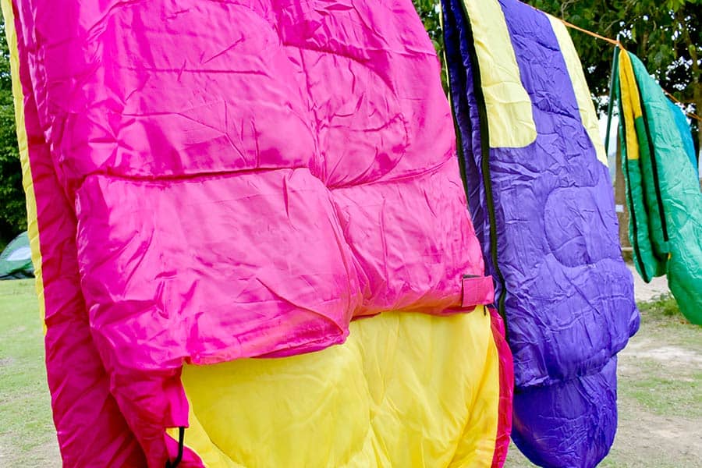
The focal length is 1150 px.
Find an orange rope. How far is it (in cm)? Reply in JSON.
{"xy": [591, 33], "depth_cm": 355.9}
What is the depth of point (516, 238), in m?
2.838
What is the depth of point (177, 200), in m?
2.292
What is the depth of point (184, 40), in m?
2.338
